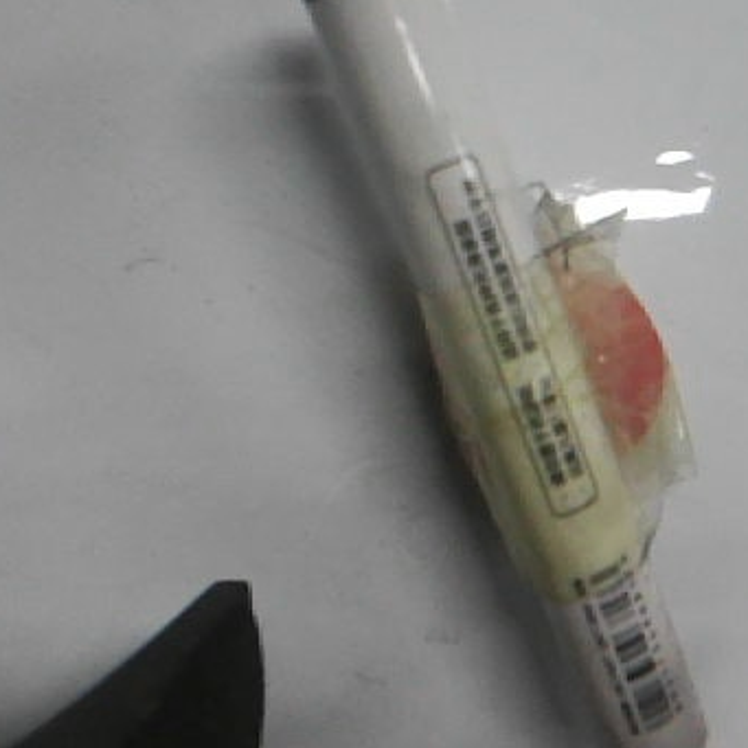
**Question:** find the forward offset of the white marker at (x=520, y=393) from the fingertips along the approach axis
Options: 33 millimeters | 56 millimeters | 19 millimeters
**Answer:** 19 millimeters

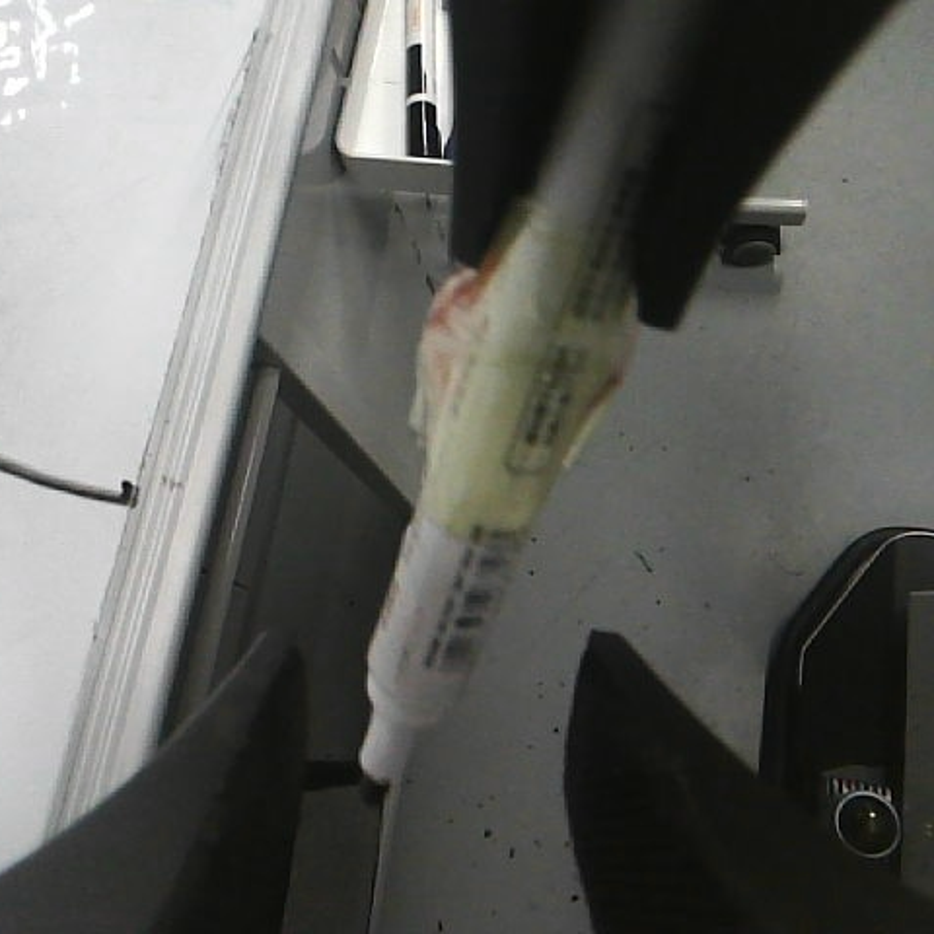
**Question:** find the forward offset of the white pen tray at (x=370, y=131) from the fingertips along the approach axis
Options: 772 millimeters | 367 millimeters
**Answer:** 367 millimeters

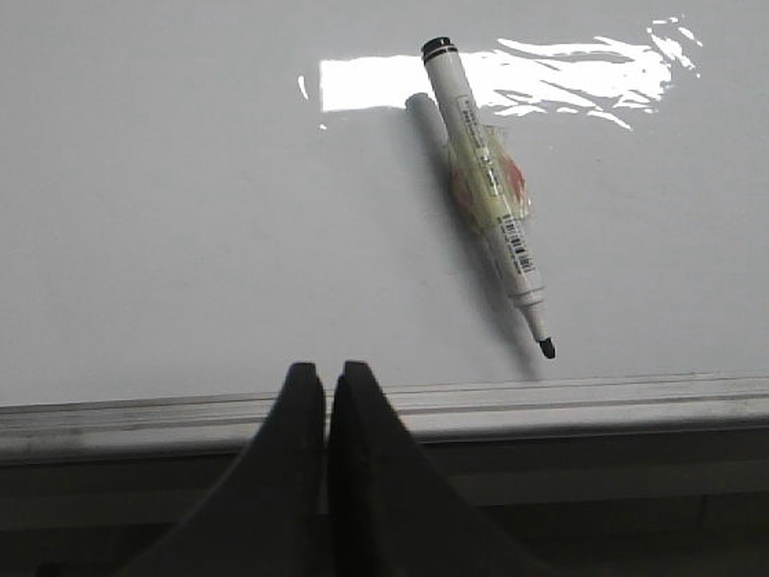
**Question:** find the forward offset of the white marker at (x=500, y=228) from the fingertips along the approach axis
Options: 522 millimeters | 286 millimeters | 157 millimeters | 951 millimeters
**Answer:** 157 millimeters

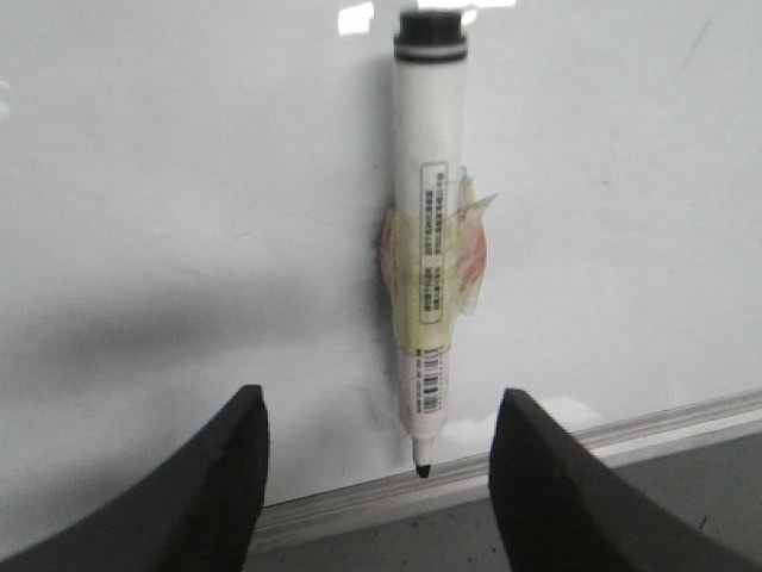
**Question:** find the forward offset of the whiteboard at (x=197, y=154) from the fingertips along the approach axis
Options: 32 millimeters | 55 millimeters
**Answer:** 55 millimeters

